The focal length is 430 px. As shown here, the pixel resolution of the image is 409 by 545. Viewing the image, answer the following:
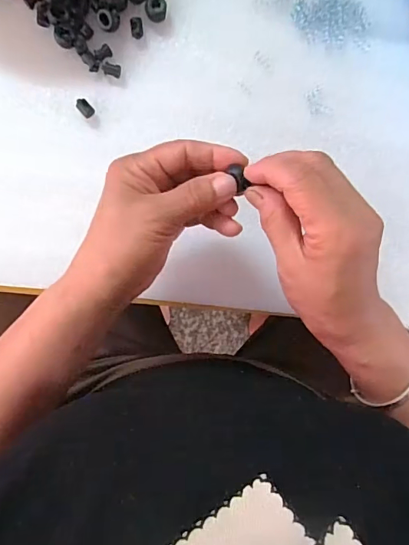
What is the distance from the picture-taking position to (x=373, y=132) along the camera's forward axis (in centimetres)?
39.1

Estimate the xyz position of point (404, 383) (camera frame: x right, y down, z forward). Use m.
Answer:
(0.135, 0.076, 0.280)

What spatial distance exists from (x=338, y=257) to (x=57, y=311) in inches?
7.03

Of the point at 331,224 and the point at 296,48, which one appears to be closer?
the point at 331,224

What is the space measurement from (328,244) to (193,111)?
19.9cm

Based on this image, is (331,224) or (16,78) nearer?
(331,224)

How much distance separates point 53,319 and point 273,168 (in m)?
0.17

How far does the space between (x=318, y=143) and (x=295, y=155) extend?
0.474 ft

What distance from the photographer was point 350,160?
1.270ft

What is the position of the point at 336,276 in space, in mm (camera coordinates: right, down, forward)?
(76, 3, 243)

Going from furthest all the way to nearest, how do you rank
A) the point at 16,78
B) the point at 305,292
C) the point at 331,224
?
the point at 16,78, the point at 305,292, the point at 331,224

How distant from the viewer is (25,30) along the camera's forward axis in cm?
35.4

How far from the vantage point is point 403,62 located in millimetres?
391

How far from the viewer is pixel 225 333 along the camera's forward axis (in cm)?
88.4

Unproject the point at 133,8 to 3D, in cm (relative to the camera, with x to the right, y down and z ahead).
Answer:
(-5.5, -20.8, 36.6)

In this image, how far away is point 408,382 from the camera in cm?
28.1

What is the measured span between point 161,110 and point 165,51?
47 millimetres

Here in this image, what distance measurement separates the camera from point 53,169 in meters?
0.37

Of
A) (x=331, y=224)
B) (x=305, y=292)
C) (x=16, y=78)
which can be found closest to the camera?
(x=331, y=224)

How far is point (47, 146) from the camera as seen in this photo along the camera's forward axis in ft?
1.22

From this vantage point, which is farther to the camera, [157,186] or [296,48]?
[296,48]

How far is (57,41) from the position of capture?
360mm

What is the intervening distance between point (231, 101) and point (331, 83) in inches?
3.56
